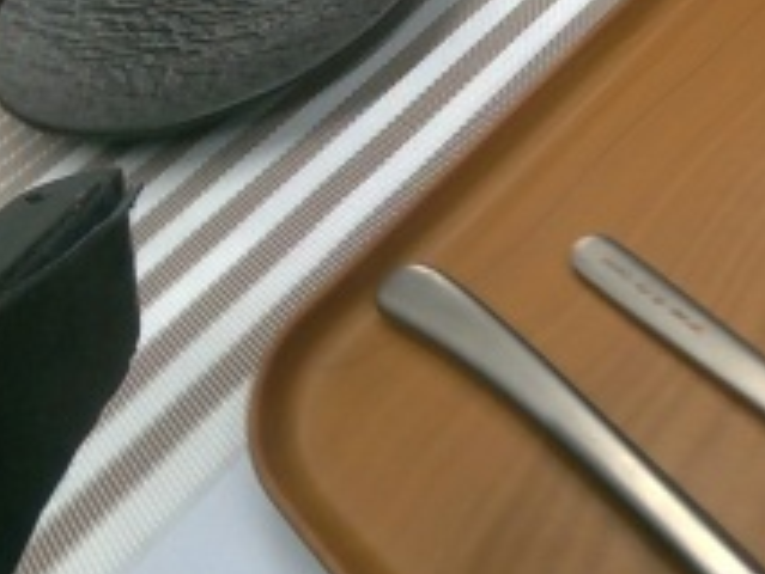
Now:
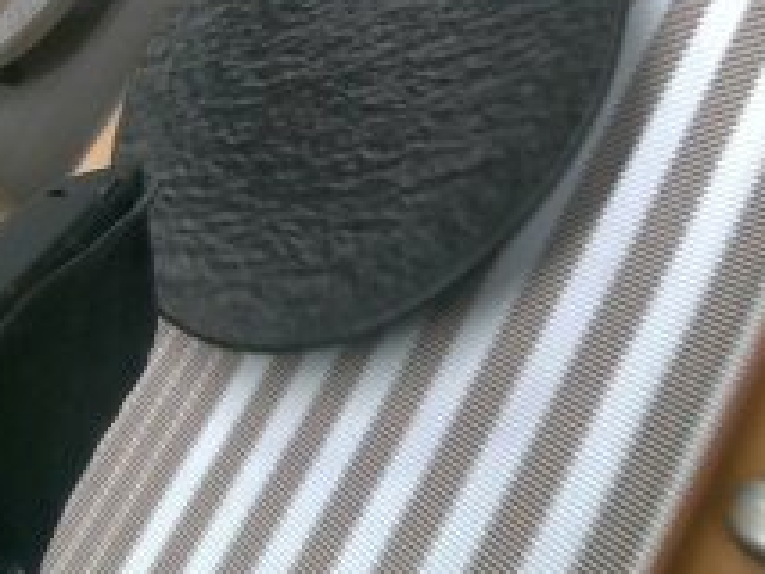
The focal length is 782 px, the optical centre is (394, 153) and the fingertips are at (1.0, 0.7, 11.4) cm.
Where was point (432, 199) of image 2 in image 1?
[254, 61]
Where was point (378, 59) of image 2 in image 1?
out of view
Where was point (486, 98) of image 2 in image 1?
[324, 3]
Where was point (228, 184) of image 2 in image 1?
[98, 33]
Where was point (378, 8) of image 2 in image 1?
out of view
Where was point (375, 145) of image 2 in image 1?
[228, 24]
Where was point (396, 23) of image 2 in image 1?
out of view
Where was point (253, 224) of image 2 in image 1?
[107, 62]
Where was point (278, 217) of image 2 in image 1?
[129, 60]
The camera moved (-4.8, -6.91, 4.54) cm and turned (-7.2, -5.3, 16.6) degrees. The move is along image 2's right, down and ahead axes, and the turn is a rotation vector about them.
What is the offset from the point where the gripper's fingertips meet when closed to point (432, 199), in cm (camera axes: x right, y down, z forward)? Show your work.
Same point in image 1: (254, 61)
Lens distortion: small
Without the rotation = (254, 61) rotated by (7.2, 5.3, -16.6) degrees = (290, -3)
Parallax in y = -3 − 199 = -202 px
Pixels from centre = -3 − 153 = -156 px
Depth = (focal length × move down − pixels from centre × move ahead) ÷ parallax = (782 × (-6.91) − (-156) × 4.54) ÷ (-202) = (-5403.62 − (-708.24)) ÷ (-202) = -4695.38 ÷ (-202) = 23.2 cm
Right of the camera = (x − centre x) × depth ÷ focal length = (432 − 394) × 23.2 ÷ 782 = 1.1 cm
Down from the camera = (y − centre y) × depth ÷ focal length = (199 − 153) × 23.2 ÷ 782 = 1.4 cm
From the fingertips = (right, down, depth) − fingertips = (1.1, 1.4, 23.2) − (1.0, 0.7, 11.4) = (0.1, 0.7, 11.8) cm
Between the fingers? no
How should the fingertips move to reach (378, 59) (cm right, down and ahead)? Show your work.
Same point in image 1: out of view, so can't triangulate
Estimated depth ≈ 27.8 cm
Right of the camera = (x − centre x) × depth ÷ focal length = (378 − 394) × 27.8 ÷ 782 = -0.6 cm
Down from the camera = (y − centre y) × depth ÷ focal length = (59 − 153) × 27.8 ÷ 782 = -3.3 cm
From the fingertips = (right, down, depth) − fingertips = (-0.6, -3.3, 27.8) − (1.0, 0.7, 11.4) = (-1.6, -4.0, 16.4) cm
Between the fingers? no
